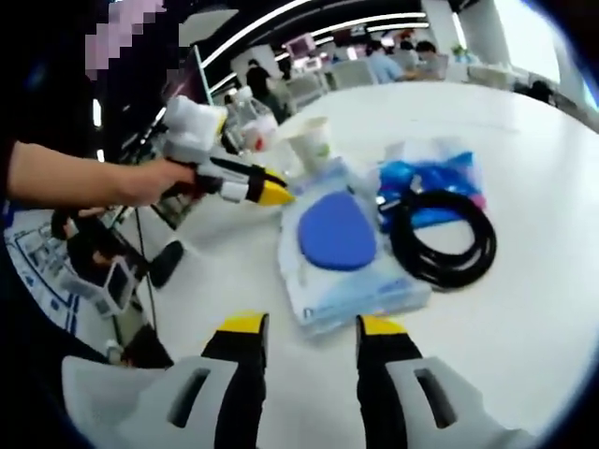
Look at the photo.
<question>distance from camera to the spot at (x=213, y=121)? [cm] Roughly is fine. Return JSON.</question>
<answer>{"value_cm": 18}</answer>
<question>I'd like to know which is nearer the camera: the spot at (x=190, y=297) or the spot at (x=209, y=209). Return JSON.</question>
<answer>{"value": "spot at (x=190, y=297)"}</answer>
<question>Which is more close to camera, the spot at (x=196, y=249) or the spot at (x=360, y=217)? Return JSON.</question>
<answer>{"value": "spot at (x=360, y=217)"}</answer>
